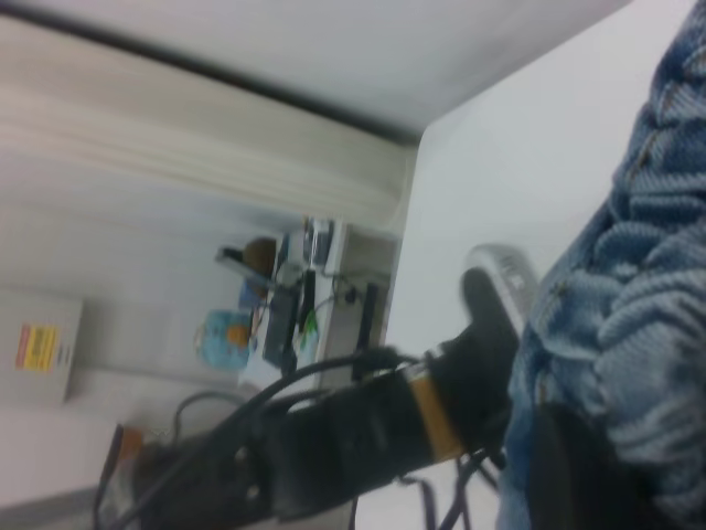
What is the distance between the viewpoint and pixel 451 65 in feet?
2.813

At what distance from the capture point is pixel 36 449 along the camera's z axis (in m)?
3.281

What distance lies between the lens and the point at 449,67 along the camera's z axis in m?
0.862

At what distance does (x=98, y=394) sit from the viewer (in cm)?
329.7

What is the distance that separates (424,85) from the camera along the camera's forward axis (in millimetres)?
929

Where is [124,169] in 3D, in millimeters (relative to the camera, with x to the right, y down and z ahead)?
(-321, -147, 971)

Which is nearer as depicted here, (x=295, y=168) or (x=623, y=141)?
(x=623, y=141)

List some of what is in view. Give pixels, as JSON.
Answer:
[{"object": "waistband", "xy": [629, 331]}]

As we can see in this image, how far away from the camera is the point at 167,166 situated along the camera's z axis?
3.177 ft

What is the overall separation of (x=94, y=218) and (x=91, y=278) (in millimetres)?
292

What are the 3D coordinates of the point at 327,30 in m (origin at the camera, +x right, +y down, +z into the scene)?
(-0.024, -0.289, 0.807)

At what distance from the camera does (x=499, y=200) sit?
732 mm

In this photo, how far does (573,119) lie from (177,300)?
9.375ft

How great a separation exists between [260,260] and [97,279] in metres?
0.925

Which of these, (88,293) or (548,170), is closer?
(548,170)

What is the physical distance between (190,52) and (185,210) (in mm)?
1719

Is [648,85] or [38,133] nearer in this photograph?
[648,85]

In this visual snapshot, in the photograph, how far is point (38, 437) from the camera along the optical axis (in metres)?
3.274
